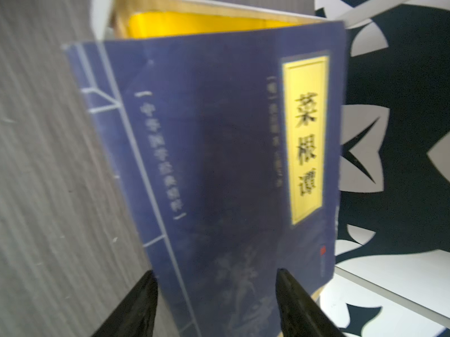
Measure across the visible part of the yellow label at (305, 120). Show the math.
Actual size ≈ 8.7 cm
Edges: (305, 58), (305, 217)
Apparent size = 217 - 58 = 159 px
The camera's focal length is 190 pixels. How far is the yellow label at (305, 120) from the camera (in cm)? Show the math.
Distance from the camera = focal length · actual size / apparent size = 190 · 8.7 / 159 = 10.4 cm
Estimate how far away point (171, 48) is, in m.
0.067
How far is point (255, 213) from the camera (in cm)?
10.1
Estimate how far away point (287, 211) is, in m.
0.113
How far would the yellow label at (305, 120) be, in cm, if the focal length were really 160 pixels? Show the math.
Distance from the camera = focal length · actual size / apparent size = 160 · 8.7 / 159 = 8.8 cm
